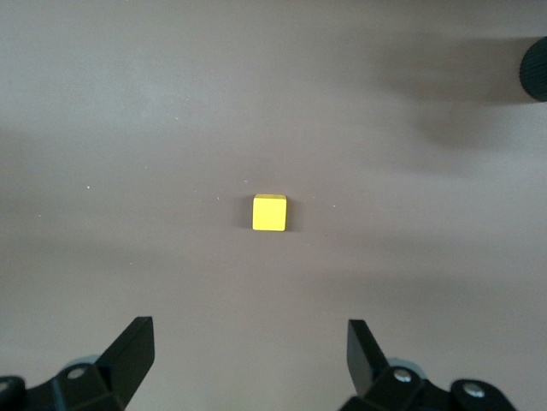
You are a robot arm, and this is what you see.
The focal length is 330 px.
**How much depth separates the block at (269,213) from pixel (78,330)?**
4.1 inches

**I'd like the distance from the camera to pixel (381,340).**
23.2 inches

**What depth does the camera see pixel (235,306) at?**
23.0 inches

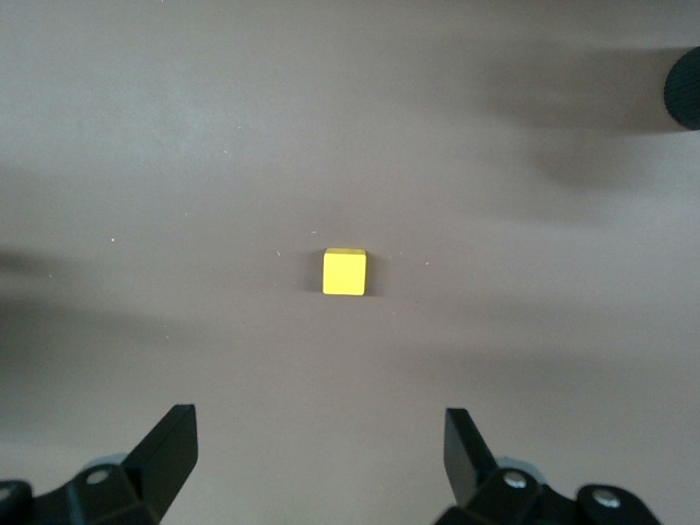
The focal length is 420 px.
**I'd like the distance from the camera to the block at (345,272).**
19.6 inches

**What depth does the camera see pixel (572,368) at?**
22.4 inches

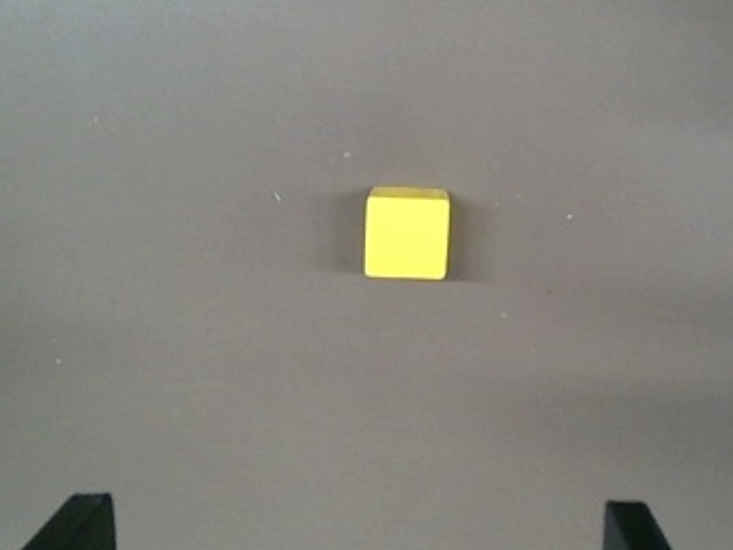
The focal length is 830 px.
**I'd like the distance from the camera to the block at (405,233).**
19.6 inches

**What depth does the camera see pixel (280,271) at?**
22.3 inches

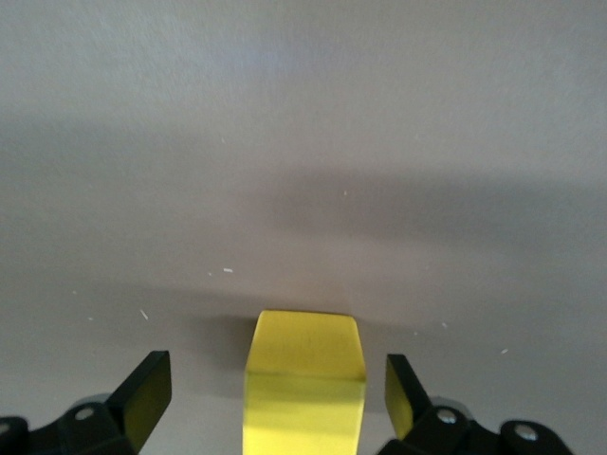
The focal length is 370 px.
**I'd like the distance from the camera to pixel (14,339).**
8.0 inches

**What depth does the camera see the yellow block at (305,382) at?**
5.6 inches

